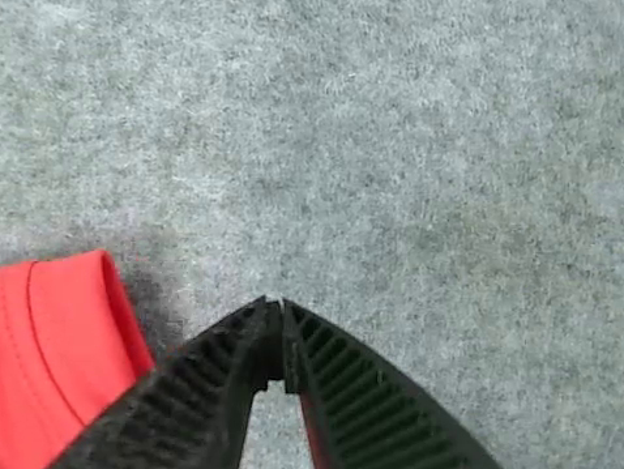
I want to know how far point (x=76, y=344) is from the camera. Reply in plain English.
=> Measured from the camera, point (x=76, y=344) is 16.0 centimetres away.
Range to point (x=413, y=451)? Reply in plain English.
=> Point (x=413, y=451) has a depth from the camera of 8.8 centimetres.
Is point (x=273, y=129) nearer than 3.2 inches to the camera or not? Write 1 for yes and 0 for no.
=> 0
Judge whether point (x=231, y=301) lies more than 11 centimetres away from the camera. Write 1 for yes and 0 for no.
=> 1
